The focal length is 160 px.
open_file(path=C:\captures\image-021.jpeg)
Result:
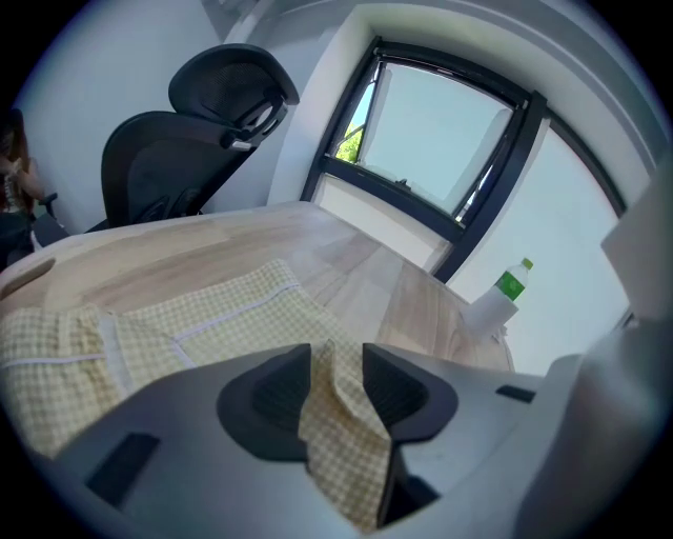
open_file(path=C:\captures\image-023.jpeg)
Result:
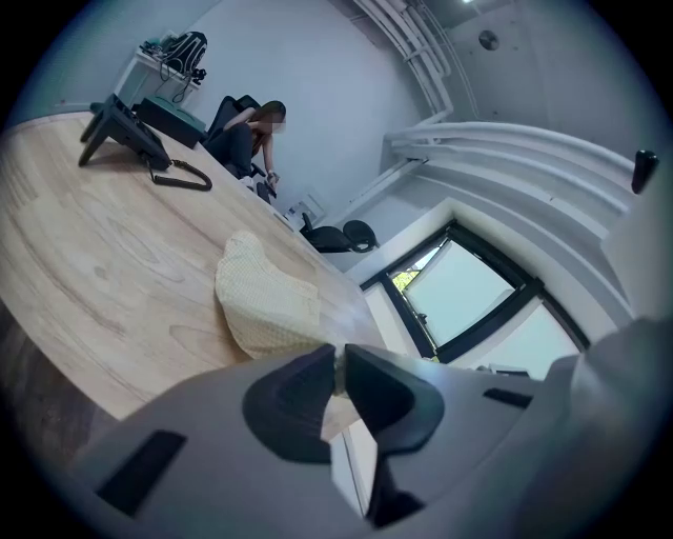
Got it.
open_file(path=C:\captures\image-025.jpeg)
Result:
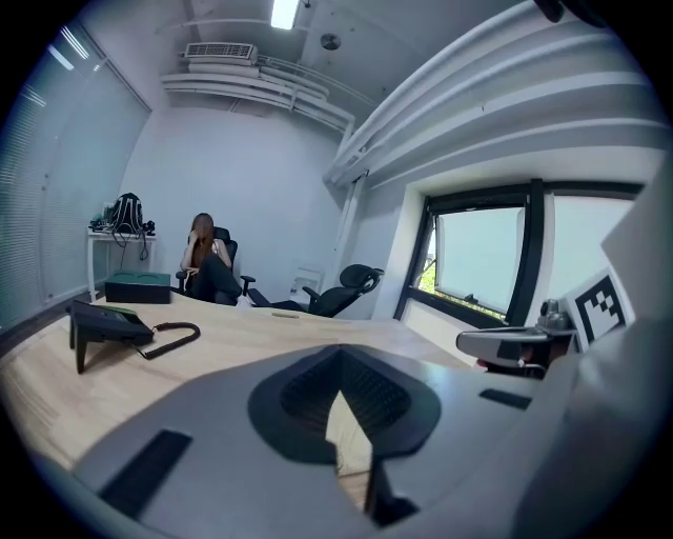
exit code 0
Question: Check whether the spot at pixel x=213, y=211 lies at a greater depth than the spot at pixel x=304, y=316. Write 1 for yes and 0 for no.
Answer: 1

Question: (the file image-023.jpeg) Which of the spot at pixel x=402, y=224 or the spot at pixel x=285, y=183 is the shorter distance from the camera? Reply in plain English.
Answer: Should be the spot at pixel x=402, y=224.

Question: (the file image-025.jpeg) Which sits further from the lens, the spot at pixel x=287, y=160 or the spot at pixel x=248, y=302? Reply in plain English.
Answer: It's the spot at pixel x=287, y=160.

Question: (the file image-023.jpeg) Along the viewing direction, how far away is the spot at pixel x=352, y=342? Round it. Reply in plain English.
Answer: 49 cm, roughly.

